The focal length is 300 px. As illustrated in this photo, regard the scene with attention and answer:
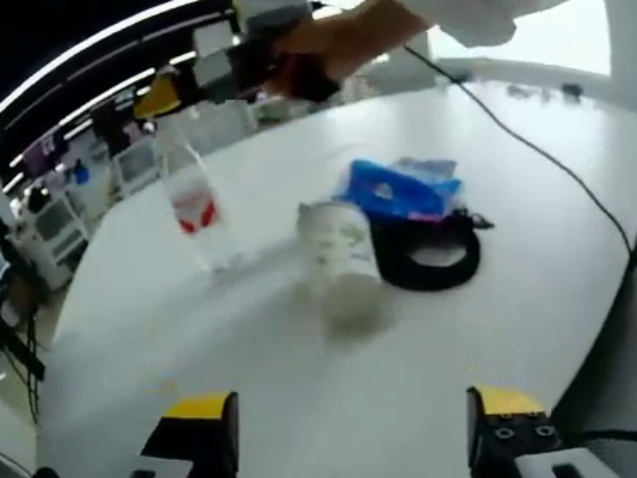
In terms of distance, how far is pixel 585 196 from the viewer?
0.30 meters

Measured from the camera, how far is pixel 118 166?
83.65 inches

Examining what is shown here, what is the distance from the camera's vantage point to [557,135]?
0.52 meters

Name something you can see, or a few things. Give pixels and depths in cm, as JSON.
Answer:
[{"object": "paper cup", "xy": [339, 255], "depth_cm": 21.9}, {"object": "bottle", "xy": [191, 203], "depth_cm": 28.5}, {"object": "blue packet", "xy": [402, 187], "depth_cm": 32.2}, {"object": "black tape roll", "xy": [428, 253], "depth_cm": 27.9}]

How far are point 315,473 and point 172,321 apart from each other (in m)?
0.23

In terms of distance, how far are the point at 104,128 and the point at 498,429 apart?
3647 mm

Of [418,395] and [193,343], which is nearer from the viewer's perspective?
[418,395]

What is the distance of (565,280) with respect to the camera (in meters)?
0.20

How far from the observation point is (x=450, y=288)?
23.5 centimetres

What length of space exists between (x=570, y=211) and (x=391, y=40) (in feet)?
0.96

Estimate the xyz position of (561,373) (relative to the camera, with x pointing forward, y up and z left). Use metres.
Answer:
(0.137, -0.088, -0.165)

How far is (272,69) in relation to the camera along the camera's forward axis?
0.829ft

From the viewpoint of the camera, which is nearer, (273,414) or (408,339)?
(273,414)

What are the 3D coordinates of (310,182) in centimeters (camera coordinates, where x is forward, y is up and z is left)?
(52.0, 10.0, 1.5)

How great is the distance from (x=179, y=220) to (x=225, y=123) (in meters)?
1.24

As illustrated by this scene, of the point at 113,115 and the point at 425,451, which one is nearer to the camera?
the point at 425,451

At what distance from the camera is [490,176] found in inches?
15.53

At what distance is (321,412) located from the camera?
17.3 centimetres
